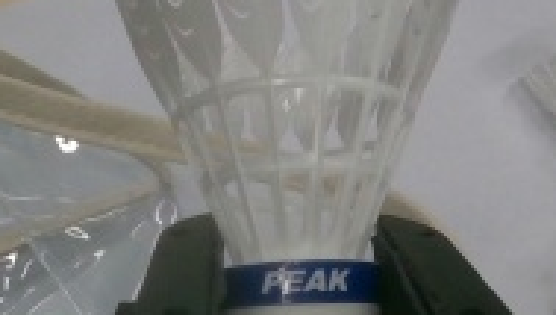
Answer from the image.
<question>Give the pixel coordinates of a shuttlecock.</question>
<answer>295,98</answer>
<question>What depth does the camera see the spot at pixel 30,254 at? (Unit: cm) A rough figure will do. Write numbers in words.</question>
<answer>Thirty centimetres.</answer>
<question>Estimate depth: the spot at pixel 483,160. (Unit: cm) A rough figure will do. Write numbers in words.</question>
<answer>Forty centimetres.</answer>
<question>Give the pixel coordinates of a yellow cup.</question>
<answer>No yellow cup visible.</answer>
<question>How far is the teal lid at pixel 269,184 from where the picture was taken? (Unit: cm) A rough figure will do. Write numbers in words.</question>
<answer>Not in frame.</answer>
